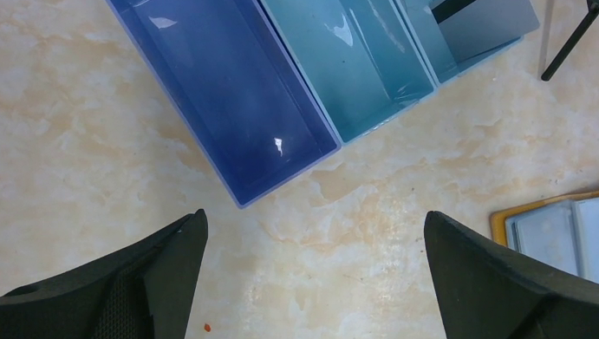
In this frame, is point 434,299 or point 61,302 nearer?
point 61,302

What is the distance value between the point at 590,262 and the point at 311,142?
0.28 m

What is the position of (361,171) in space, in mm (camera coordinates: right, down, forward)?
(52, 2, 312)

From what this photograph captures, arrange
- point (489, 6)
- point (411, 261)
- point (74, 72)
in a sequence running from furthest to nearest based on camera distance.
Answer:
point (411, 261)
point (74, 72)
point (489, 6)

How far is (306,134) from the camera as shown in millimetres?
300

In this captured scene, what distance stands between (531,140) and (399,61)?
0.545 ft

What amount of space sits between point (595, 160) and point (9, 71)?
497 mm

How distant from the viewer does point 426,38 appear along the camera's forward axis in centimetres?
30.8

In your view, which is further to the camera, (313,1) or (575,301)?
(313,1)

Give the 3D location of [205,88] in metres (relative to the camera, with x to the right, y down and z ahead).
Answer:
(-0.072, -0.061, 0.289)

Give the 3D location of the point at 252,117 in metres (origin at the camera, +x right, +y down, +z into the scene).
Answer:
(-0.036, -0.041, 0.295)

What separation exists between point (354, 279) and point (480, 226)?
12.4 cm

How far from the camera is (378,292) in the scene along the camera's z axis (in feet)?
1.05

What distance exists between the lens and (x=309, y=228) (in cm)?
31.0

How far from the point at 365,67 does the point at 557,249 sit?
0.794ft

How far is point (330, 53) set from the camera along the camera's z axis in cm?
29.9

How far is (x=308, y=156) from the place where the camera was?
0.27 metres

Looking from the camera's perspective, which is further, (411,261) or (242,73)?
(411,261)

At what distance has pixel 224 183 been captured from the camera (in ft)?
0.74

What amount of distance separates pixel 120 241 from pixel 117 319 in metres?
0.23

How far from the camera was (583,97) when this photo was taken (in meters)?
0.34

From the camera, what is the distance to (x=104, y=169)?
28.6 cm

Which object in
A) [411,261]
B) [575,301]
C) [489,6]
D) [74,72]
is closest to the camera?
[575,301]
